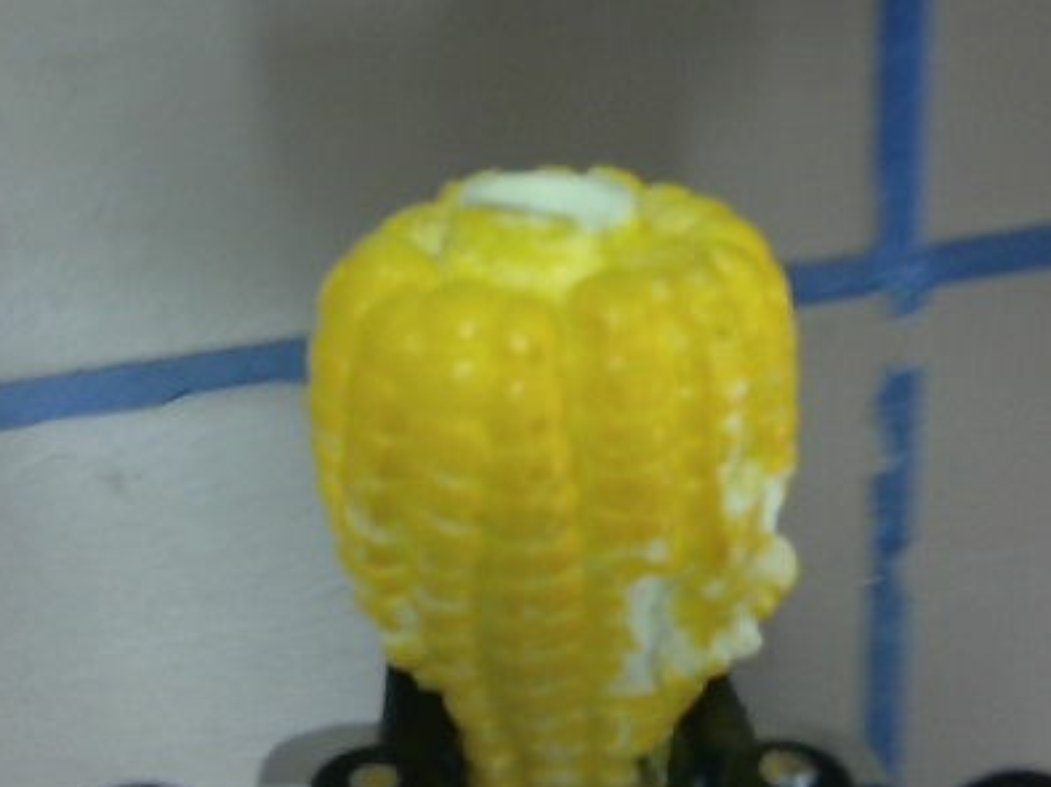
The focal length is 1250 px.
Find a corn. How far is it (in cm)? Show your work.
Position in the image: (554, 349)
Edge pixels: (331, 517), (775, 517)
Span in pixels = 775 - 331 = 444 px
Physical span ≈ 5.5 cm
Distance from the camera = focal length × physical span / span in pixels = 1250 × 5.5 / 444 = 15.5 cm
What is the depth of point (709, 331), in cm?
14.8
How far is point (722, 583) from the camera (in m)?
0.150
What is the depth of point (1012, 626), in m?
0.299
